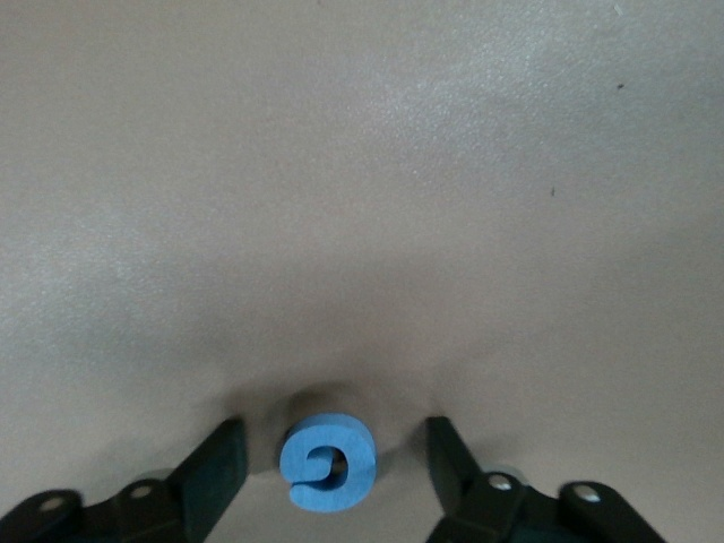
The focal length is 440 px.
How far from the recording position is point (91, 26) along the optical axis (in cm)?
13.0

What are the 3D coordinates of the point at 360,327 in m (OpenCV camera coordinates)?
(-0.001, 0.018, 0.143)

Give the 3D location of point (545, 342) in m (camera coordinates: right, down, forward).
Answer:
(0.060, 0.023, 0.144)

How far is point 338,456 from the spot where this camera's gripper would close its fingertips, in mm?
17

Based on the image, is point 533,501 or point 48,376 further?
point 48,376

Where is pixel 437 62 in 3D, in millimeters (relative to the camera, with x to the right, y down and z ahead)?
(22, -63, 131)

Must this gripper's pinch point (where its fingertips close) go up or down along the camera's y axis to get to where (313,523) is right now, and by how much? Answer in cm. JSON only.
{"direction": "down", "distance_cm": 2.8}

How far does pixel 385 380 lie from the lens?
5.72 inches

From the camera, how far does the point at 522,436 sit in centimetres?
14.8

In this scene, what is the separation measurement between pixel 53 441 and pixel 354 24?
169 mm

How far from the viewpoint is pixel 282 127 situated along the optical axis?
13.4cm

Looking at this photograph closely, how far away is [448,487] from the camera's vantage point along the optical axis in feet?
0.409

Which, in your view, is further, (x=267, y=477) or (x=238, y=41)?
(x=267, y=477)

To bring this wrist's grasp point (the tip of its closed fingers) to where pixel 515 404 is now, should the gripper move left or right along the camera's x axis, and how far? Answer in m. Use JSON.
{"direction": "right", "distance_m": 0.062}

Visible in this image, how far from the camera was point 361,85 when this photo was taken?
13.2 cm

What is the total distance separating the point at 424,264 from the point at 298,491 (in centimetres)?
8.4

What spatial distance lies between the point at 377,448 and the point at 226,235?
8.7cm

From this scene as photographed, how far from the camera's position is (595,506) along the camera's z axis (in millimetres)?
97

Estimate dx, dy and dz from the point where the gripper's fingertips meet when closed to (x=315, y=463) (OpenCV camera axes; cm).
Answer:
(-0.5, 0.1, -2.5)

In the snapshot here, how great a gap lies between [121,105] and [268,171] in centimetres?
4.9

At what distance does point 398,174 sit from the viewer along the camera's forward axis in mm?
136

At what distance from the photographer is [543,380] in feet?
0.477

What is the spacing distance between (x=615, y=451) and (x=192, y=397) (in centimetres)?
14.6

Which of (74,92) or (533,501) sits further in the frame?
(74,92)
